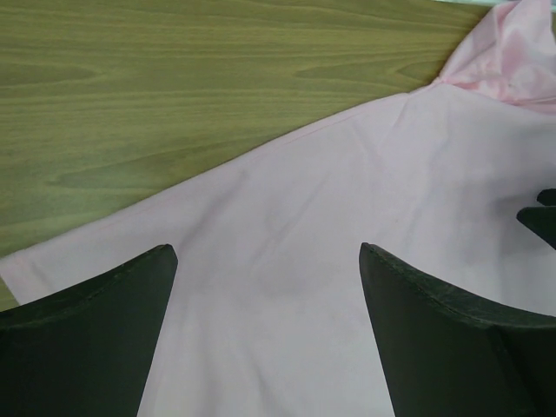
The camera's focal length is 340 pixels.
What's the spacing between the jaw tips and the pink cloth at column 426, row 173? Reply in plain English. Measured from the fingertips, the pink cloth at column 426, row 173 is 8.9 in away.
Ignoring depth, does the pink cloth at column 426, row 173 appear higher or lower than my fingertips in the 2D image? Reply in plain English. The pink cloth at column 426, row 173 is higher in the 2D image.
